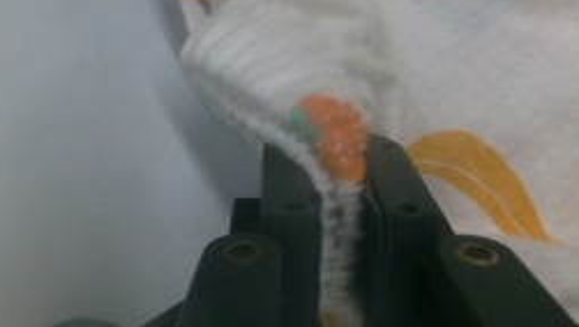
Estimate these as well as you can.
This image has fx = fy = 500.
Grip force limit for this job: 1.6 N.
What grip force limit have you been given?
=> 1.6 N
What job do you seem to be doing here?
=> I seem to be handling a piece of fabric, perhaps to move or fold it.
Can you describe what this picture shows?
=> A dark two-fingered gripper is pinching the edge of a white cloth with orange and yellow printed shapes, next to a plain pale surface.
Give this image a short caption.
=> Gripper pinching a patterned cloth
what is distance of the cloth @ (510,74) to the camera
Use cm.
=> I'd say 10.3 cm.
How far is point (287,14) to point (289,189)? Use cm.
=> That's roughly 3.1 cm.
